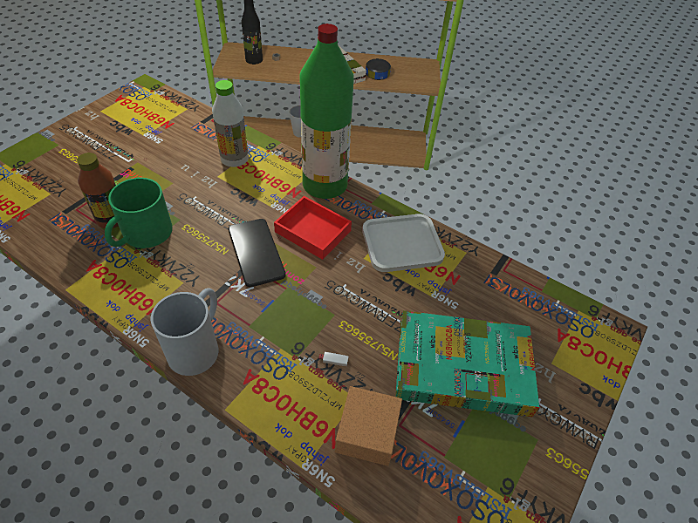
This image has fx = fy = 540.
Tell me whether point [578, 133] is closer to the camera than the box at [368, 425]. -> no
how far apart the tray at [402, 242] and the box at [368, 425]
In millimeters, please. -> 365mm
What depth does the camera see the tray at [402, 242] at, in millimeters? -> 957mm
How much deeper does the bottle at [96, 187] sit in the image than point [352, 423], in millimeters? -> 182mm
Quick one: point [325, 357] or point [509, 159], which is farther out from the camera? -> point [509, 159]
